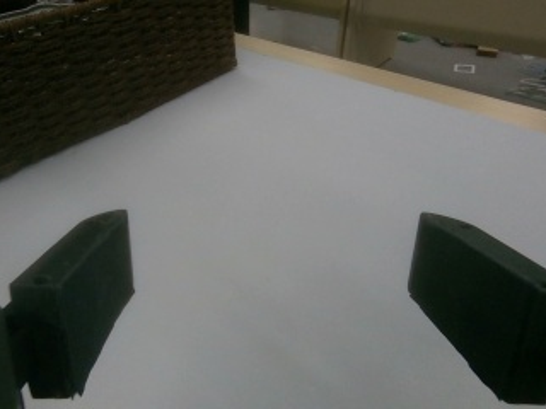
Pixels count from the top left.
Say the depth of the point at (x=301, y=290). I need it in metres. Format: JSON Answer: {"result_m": 0.235}
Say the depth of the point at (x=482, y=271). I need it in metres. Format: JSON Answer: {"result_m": 0.080}
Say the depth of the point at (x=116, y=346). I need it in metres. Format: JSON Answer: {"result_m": 0.204}
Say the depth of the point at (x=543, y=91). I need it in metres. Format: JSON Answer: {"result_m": 1.765}
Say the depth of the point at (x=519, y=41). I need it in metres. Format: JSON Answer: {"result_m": 1.341}
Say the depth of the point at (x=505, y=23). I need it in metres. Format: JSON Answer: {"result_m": 1.334}
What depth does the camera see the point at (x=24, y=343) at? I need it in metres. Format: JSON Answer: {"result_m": 0.062}
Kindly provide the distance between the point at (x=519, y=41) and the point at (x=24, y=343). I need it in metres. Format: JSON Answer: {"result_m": 1.654}
